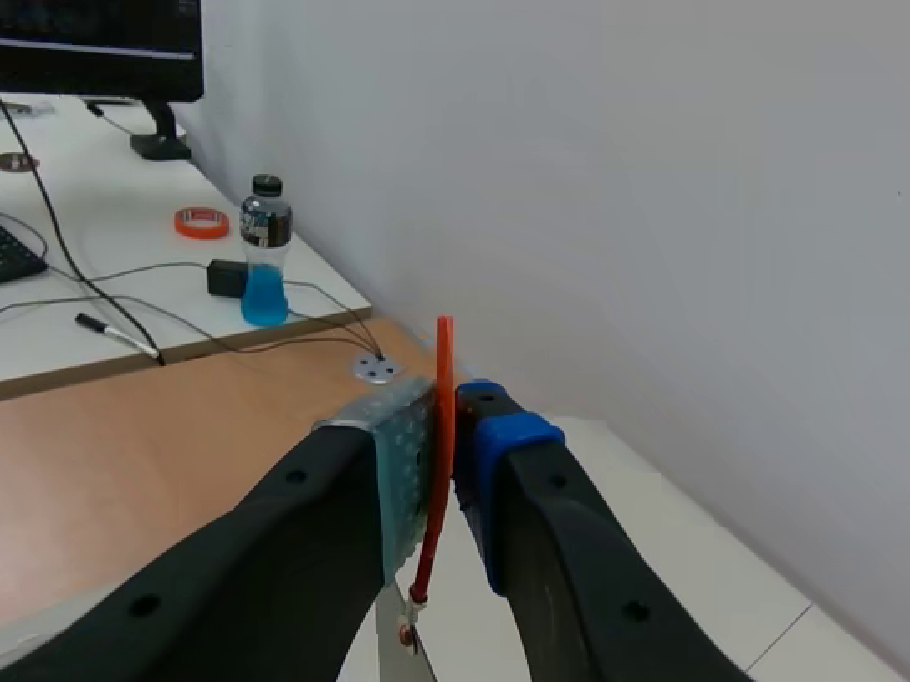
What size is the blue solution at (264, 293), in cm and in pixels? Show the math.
Real size ~ 9.3 cm
Endpoints: (264, 264), (264, 326)
Size in pixels = 326 - 264 = 62 px
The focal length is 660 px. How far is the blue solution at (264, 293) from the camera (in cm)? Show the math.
Distance from the camera = focal length * real size / size in pixels = 660 * 9.3 / 62 = 99.0 cm
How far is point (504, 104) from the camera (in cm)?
78.7
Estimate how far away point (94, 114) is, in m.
1.433
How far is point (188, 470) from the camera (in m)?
0.749
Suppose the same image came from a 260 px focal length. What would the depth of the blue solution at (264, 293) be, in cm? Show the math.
Distance from the camera = focal length * real size / size in pixels = 260 * 9.3 / 62 = 39.0 cm
